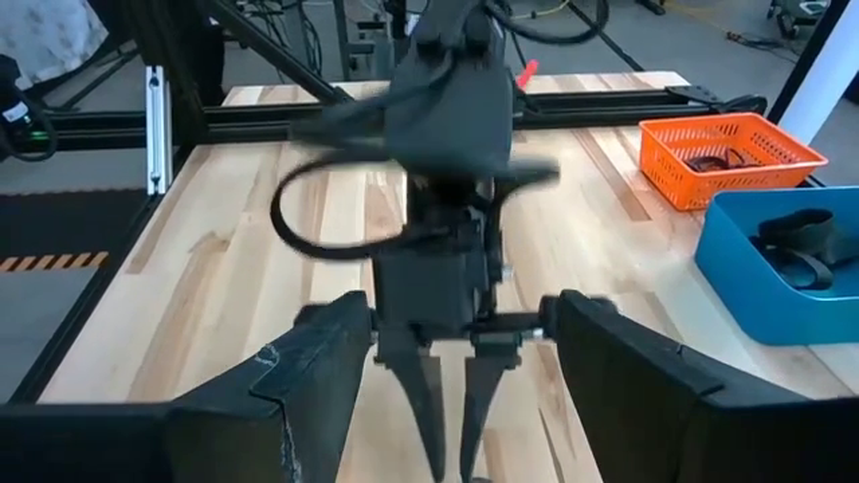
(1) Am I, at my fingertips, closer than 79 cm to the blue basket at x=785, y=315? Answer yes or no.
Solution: yes
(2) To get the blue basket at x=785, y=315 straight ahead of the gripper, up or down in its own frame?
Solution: down
